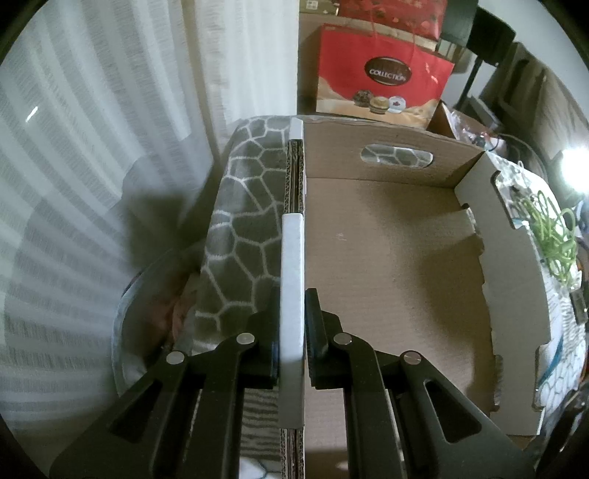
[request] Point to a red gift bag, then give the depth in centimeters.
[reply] 382,77, 40.3 centimeters
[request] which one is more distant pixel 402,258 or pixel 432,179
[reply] pixel 432,179
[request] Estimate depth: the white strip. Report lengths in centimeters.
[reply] 8.9 centimeters
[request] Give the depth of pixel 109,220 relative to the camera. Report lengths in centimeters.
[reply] 20.7 centimeters
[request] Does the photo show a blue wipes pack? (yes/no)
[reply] no
